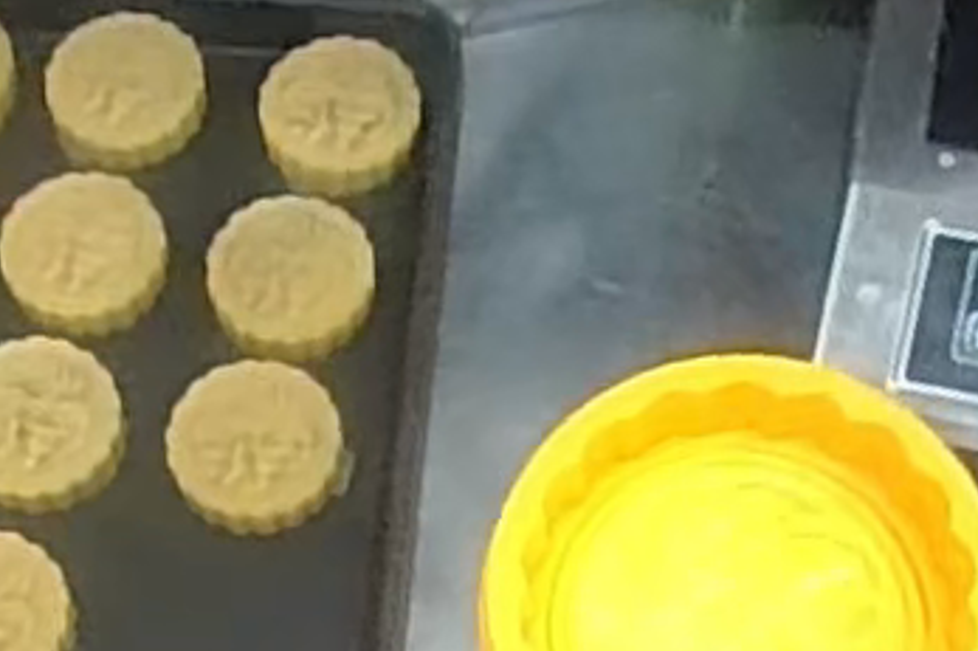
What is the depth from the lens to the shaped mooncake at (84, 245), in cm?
75.7
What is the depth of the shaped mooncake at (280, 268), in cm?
74.6
